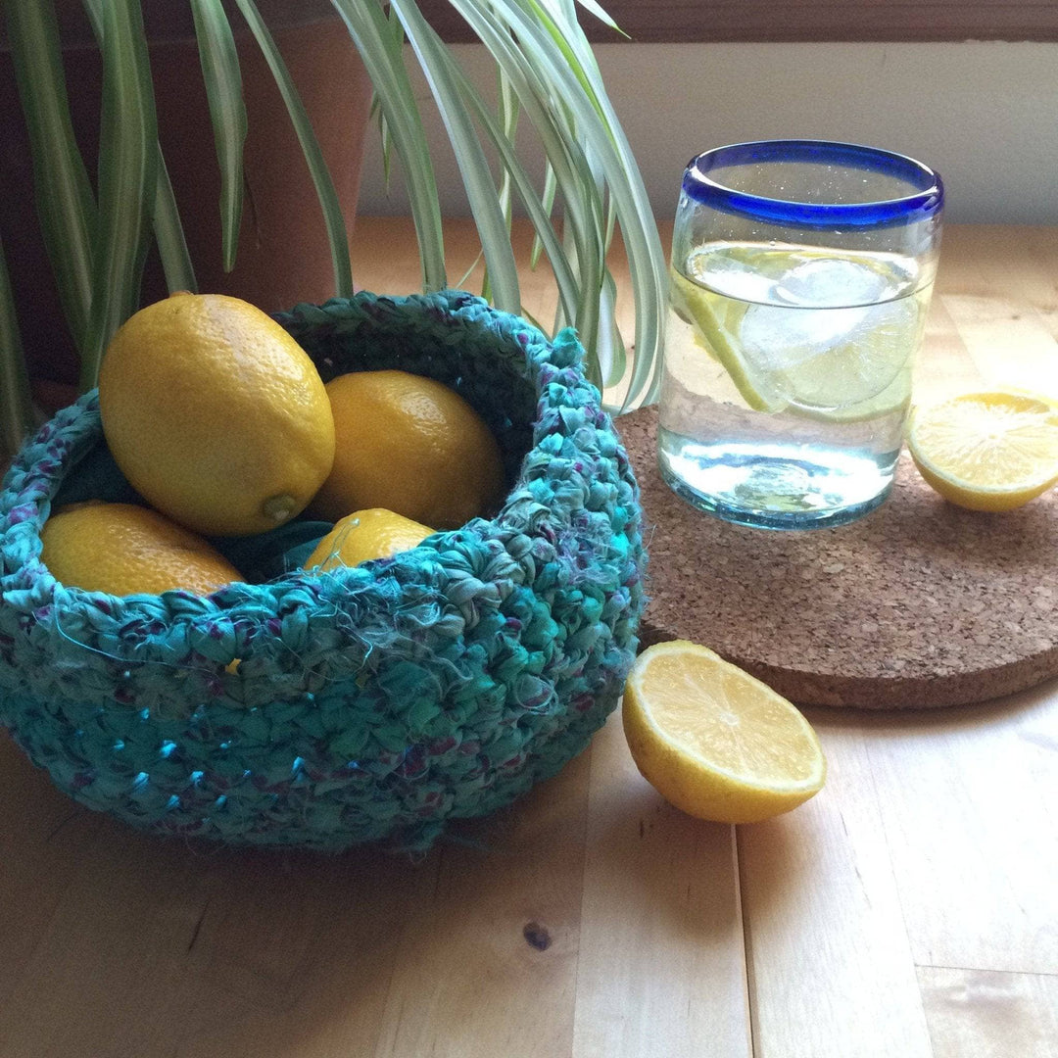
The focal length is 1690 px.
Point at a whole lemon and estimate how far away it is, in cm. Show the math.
Position in the image: (216, 413)
Endpoints: (135, 314), (296, 513)
Span in the image = √((296 - 135)² + (513 - 314)²) = 256 px
True span ≈ 6.4 cm
Depth = focal length × true span / span in the image = 1690 × 6.4 / 256 = 42.2 cm
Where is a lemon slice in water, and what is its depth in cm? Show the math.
Position in the image: (809, 333)
Endpoints: (672, 298), (911, 360)
Span in the image = √((911 - 672)² + (360 - 298)²) = 247 px
True span ≈ 7.7 cm
Depth = focal length × true span / span in the image = 1690 × 7.7 / 247 = 52.7 cm
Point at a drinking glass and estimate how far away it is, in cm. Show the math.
Position in the image: (794, 327)
Endpoints: (759, 524), (827, 143)
Span in the image = √((827 - 759)² + (524 - 143)²) = 387 px
True span ≈ 12.1 cm
Depth = focal length × true span / span in the image = 1690 × 12.1 / 387 = 52.8 cm
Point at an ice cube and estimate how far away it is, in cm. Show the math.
Position in the image: (832, 283)
Endpoints: (776, 286), (888, 282)
Span in the image = √((888 - 776)² + (286 - 282)²) = 112 px
True span ≈ 3.4 cm
Depth = focal length × true span / span in the image = 1690 × 3.4 / 112 = 51.3 cm
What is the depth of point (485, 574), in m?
0.386
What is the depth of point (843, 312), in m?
0.515
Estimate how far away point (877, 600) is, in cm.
50.2
